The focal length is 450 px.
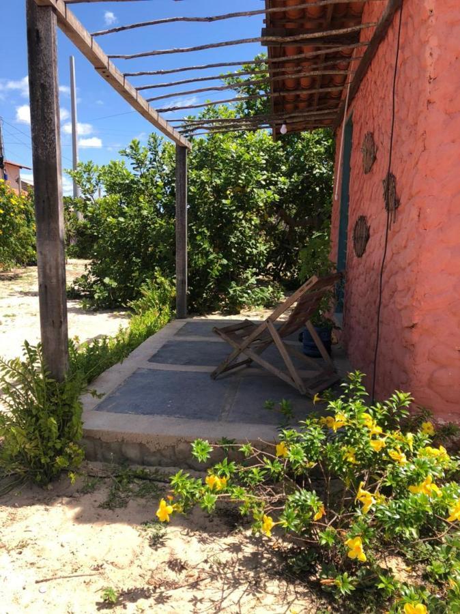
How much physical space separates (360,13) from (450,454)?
3449 mm

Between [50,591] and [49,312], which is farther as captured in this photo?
[49,312]

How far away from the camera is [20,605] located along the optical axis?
1.70 metres

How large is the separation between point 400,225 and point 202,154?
5476 millimetres

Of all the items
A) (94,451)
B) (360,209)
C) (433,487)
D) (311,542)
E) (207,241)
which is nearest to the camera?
(433,487)

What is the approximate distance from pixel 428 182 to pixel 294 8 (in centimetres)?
128

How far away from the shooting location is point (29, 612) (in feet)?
5.46

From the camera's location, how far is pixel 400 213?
2.60 m

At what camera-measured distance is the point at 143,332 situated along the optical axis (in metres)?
5.35

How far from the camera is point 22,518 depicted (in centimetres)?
222

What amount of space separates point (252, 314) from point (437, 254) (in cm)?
510

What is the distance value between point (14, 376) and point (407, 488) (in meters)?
2.00

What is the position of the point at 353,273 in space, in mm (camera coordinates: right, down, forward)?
(1126, -302, 4133)

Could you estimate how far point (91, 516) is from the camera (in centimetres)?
223

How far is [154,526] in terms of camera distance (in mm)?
2139

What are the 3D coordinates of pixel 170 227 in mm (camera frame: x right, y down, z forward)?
(-965, -1300, 7395)

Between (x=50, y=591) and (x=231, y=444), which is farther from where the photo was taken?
(x=231, y=444)

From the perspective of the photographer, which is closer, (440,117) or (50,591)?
(50,591)

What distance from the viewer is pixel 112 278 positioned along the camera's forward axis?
26.0ft

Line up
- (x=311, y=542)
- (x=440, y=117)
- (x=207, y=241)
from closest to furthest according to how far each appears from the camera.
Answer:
(x=311, y=542) → (x=440, y=117) → (x=207, y=241)

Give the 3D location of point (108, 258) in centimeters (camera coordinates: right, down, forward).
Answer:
(-216, -86, 807)

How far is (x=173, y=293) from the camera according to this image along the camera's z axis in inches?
278

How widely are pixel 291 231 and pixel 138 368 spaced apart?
6.30m
